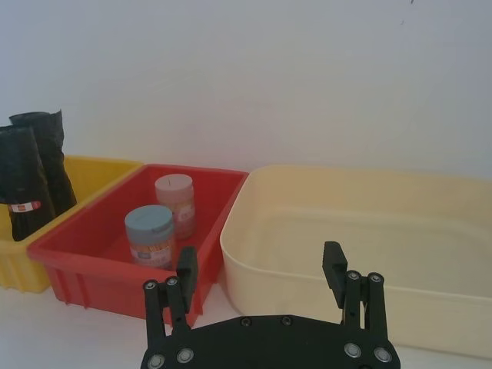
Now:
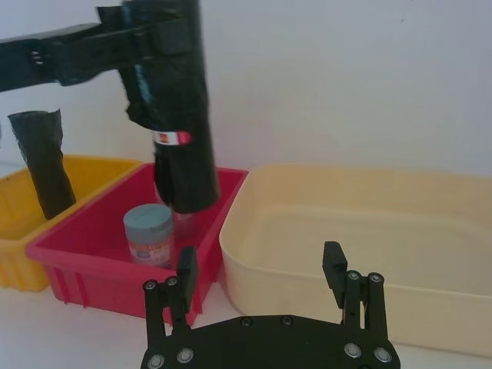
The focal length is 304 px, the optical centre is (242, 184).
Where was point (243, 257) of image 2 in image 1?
[243, 259]
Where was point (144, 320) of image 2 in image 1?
[144, 320]
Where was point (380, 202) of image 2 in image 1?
[380, 203]
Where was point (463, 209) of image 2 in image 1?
[463, 210]
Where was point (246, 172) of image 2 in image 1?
[246, 174]
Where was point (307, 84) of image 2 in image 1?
[307, 85]
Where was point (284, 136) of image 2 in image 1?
[284, 137]
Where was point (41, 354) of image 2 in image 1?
[43, 354]
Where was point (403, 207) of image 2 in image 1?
[403, 209]
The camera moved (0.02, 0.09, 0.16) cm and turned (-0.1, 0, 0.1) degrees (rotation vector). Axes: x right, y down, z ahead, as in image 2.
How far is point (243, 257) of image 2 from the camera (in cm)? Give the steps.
Same point in image 1: (243, 259)
Lens distortion: small
With the camera's turn undone = (243, 259) rotated by (0.1, 0, -0.1) degrees = (243, 258)
Disparity in y = 258 - 257 = 1 px, too small to triangulate
Depth by eye ~ 36.4 cm
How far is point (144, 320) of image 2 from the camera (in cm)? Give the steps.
Same point in image 1: (144, 320)
Lens distortion: small
With the camera's turn undone = (144, 320) rotated by (0.1, 0, -0.1) degrees = (144, 320)
Disparity in x = 144 - 144 = 0 px, too small to triangulate
Depth by eye ~ 29.9 cm
